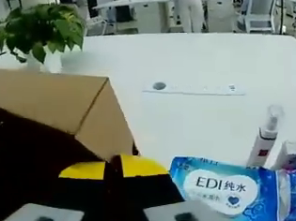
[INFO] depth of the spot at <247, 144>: 350 mm
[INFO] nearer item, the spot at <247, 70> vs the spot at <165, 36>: the spot at <247, 70>
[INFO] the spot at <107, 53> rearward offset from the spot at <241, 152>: 492 mm
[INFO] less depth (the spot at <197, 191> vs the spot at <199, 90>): the spot at <197, 191>
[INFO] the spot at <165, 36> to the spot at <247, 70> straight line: 531 mm
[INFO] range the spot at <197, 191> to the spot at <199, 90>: 328 mm
